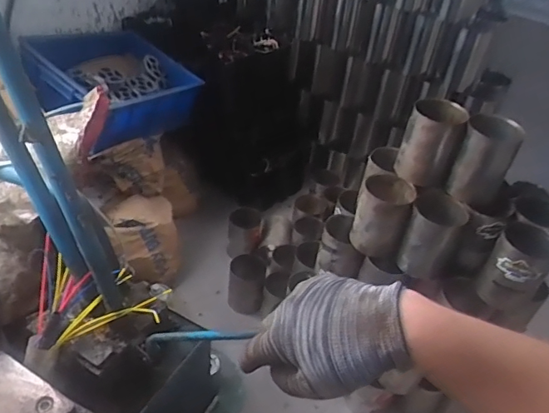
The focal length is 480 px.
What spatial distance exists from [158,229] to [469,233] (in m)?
0.748

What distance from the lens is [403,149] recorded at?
34.35 inches

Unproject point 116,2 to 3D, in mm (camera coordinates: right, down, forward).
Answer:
(-462, -593, 1411)

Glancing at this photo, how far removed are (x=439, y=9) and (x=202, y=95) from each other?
68.8cm

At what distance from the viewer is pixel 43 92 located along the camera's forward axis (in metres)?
1.092

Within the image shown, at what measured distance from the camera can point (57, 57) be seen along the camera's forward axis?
119.8 centimetres

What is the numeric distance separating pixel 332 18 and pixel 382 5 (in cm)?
16.0

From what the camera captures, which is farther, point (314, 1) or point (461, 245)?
point (314, 1)

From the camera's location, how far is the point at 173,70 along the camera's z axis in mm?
1400

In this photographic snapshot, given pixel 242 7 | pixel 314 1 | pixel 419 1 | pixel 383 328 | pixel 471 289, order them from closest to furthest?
pixel 383 328 < pixel 471 289 < pixel 419 1 < pixel 314 1 < pixel 242 7

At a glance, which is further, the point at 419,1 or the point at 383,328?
the point at 419,1

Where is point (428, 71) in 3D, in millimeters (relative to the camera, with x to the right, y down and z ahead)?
(450, -394, 1410)

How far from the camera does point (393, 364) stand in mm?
365

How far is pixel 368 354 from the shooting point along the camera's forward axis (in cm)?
36.4

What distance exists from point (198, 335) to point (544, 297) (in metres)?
0.612

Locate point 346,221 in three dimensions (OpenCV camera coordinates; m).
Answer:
(0.139, 0.028, 0.936)

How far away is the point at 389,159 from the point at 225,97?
1.874 ft

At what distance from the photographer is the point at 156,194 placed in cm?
125.2

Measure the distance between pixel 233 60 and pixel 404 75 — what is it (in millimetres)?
505

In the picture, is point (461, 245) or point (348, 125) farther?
point (348, 125)

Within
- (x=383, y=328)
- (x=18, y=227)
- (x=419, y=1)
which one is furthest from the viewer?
(x=419, y=1)

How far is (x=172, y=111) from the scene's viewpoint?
4.370ft

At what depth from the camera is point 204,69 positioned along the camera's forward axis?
1379 mm
